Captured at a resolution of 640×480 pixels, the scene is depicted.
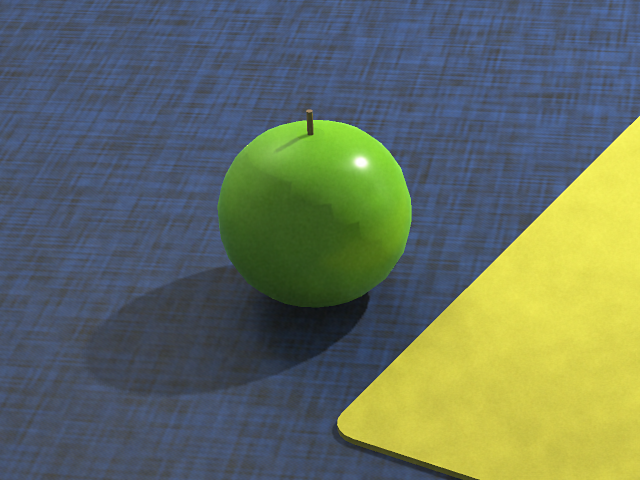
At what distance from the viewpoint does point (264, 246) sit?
0.81 m

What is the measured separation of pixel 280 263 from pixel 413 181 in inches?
5.48

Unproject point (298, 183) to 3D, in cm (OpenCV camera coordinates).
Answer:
(-0.8, -2.2, 80.7)

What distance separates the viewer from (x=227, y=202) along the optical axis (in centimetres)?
82.5

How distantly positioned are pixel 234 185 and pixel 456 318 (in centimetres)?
10.2

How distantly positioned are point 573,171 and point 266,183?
18.3cm

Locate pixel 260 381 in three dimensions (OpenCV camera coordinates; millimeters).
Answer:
(-23, 54, 805)

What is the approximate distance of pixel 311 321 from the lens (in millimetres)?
840

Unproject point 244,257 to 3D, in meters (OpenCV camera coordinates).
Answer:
(-0.029, 0.007, 0.821)

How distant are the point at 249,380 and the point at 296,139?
0.10 metres

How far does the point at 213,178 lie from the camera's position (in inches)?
37.20

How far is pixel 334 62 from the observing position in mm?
1042

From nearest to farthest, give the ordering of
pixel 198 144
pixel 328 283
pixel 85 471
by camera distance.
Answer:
pixel 85 471
pixel 328 283
pixel 198 144

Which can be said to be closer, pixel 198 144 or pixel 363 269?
pixel 363 269

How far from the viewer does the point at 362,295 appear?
84.1 cm

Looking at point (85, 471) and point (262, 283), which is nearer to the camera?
point (85, 471)

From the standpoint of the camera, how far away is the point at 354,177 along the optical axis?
81.0 centimetres

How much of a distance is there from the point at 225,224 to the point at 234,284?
1.83 inches

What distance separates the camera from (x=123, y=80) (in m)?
1.03

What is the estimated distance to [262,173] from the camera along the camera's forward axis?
81.4cm

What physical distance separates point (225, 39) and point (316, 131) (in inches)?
10.08

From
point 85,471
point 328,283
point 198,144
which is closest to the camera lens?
point 85,471
